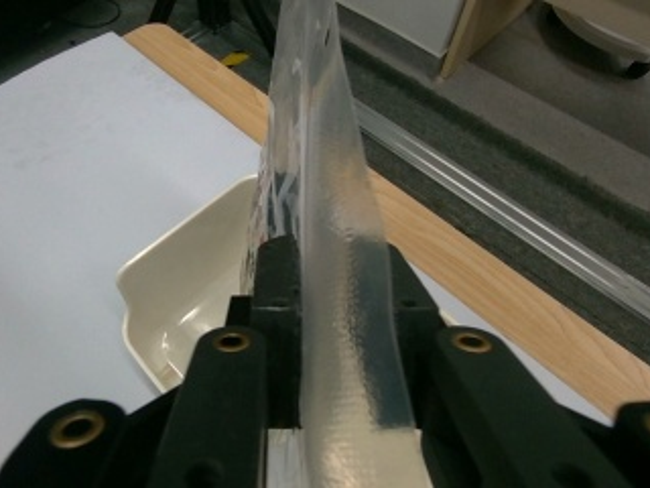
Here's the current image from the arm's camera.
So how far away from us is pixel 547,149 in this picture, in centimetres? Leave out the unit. 133.0
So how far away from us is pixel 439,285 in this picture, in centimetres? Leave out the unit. 38.0
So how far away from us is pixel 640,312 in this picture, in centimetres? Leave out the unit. 108.5
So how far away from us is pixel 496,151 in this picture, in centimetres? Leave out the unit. 131.0
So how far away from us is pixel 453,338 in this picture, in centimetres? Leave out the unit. 7.3
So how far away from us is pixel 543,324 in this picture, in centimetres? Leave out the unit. 38.2
